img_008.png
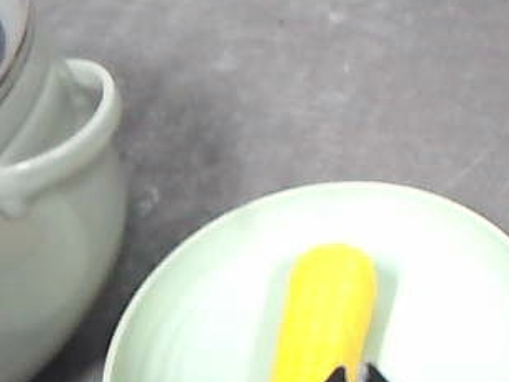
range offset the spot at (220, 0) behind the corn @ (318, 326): 282 mm
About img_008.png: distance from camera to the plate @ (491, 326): 332 mm
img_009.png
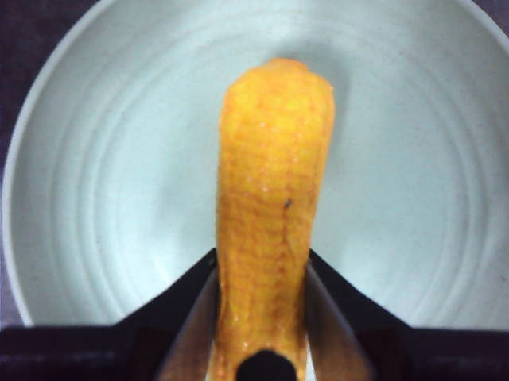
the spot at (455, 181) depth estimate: 148 mm
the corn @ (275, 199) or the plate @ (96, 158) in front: the corn
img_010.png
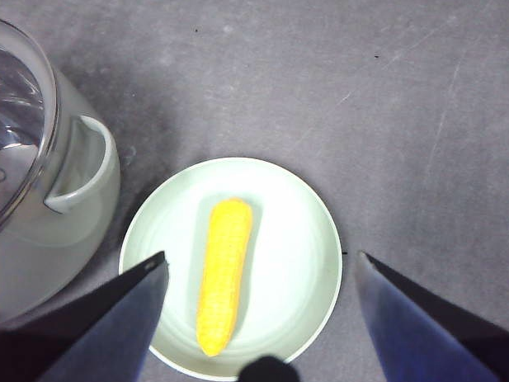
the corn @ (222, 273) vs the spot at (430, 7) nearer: the corn @ (222, 273)
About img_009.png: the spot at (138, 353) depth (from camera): 61 mm
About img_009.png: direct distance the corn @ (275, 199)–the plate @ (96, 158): 86 mm
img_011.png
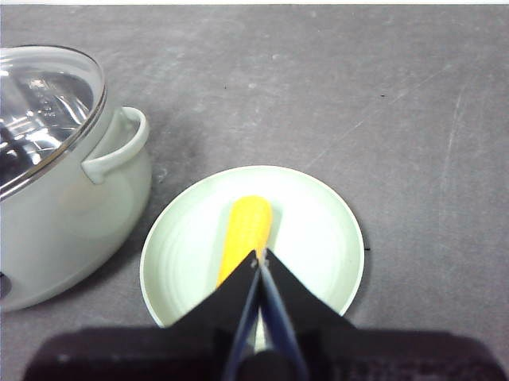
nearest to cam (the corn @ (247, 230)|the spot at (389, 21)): the corn @ (247, 230)
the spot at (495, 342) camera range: 277 mm
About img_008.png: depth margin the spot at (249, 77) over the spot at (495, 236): 172 mm
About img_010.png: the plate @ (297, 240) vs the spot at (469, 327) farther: the plate @ (297, 240)
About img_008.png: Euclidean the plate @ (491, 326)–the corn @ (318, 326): 85 mm
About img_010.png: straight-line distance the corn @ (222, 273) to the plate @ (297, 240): 85 mm
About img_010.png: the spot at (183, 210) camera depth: 379 mm
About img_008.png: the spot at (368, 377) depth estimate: 121 mm
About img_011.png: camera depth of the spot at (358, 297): 312 mm
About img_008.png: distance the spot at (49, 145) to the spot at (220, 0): 308 mm
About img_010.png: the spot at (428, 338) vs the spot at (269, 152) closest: the spot at (428, 338)
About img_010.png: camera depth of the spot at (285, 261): 357 mm
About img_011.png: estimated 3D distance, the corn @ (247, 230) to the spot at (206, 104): 269 mm
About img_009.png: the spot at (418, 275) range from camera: 155 mm
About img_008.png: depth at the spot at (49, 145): 320 mm
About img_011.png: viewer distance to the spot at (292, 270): 330 mm
